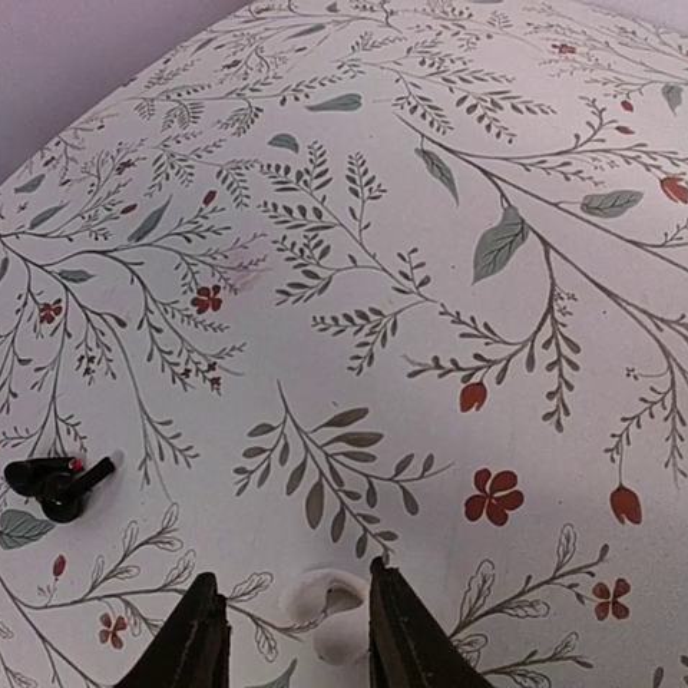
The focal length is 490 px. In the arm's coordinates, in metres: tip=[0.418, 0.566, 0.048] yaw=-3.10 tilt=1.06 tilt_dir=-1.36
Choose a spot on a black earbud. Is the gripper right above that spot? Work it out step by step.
Black earbud: at (63, 493)
Where the gripper would land: (332, 600)
Gap right in the picture ≈ -0.090 m
Gap up in the picture ≈ 0.034 m
Picture right, in the arm's axes = (cos(yaw), sin(yaw)) = (cos(-3.10), sin(-3.10)) = (-0.999, -0.042)
Picture up, in the arm's axes = (-sin(yaw), cos(yaw)) = (0.042, -0.999)
Move = gap right × picture right + gap up × picture up = -0.090 × (-0.999, -0.042) + 0.034 × (0.042, -0.999) = (0.091, -0.030) m
Goal = tip + move = (0.418, 0.566) + (0.091, -0.030) = (0.509, 0.536) m
Distance to move = √(0.091² + (-0.030)²) = 0.096 m
Lined up (within 0.02 m)? 0.096 ≥ 0.02, so no
